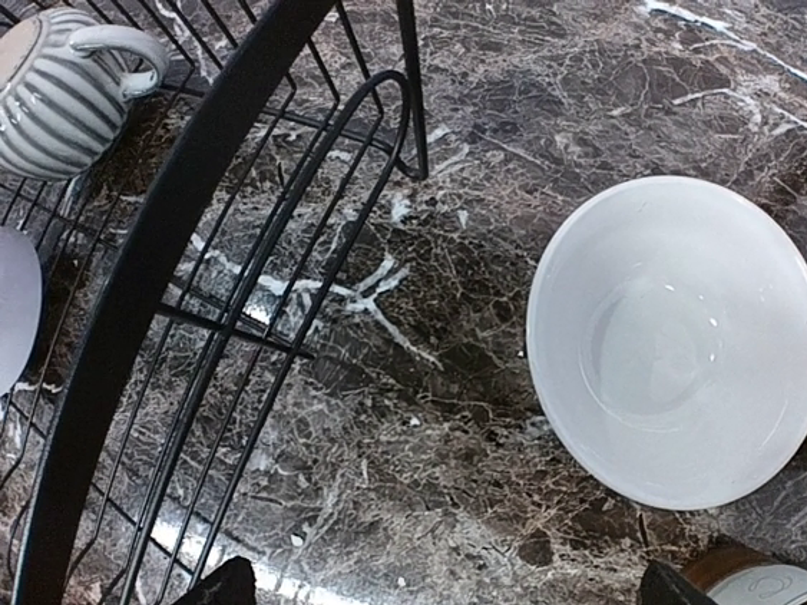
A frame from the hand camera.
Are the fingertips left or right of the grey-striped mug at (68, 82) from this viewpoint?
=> right
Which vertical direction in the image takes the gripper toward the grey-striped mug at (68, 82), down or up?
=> up
